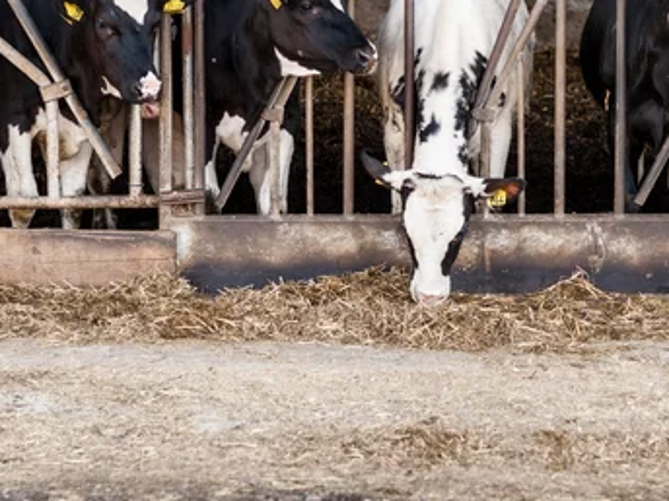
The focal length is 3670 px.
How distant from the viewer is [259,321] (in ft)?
45.8

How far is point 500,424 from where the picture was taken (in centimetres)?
1126

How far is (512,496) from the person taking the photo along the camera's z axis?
32.3ft

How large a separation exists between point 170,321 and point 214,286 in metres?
1.21

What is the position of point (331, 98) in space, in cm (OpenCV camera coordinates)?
(-2, -90, 2171)

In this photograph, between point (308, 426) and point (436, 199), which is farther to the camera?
point (436, 199)

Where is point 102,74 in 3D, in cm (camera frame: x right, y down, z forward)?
(-98, -74, 1552)

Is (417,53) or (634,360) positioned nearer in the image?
(634,360)

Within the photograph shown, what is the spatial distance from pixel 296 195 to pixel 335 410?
288 inches

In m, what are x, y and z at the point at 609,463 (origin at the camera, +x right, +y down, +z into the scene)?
(0.79, 0.61, 10.50)

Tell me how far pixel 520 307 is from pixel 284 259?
1209mm

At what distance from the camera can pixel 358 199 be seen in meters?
18.5

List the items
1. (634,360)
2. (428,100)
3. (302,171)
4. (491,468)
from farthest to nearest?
(302,171)
(428,100)
(634,360)
(491,468)

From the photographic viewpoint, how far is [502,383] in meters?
12.3

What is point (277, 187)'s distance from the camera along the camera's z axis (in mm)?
15604

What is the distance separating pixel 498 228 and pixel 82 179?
2266 mm

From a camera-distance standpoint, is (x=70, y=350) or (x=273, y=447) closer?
(x=273, y=447)

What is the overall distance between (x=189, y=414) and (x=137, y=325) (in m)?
2.42

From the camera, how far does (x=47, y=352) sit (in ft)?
43.3

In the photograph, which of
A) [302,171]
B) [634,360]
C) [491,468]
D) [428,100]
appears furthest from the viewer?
[302,171]

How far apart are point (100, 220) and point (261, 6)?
1.71 metres

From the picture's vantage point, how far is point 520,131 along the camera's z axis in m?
15.7

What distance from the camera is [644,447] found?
10.8 meters
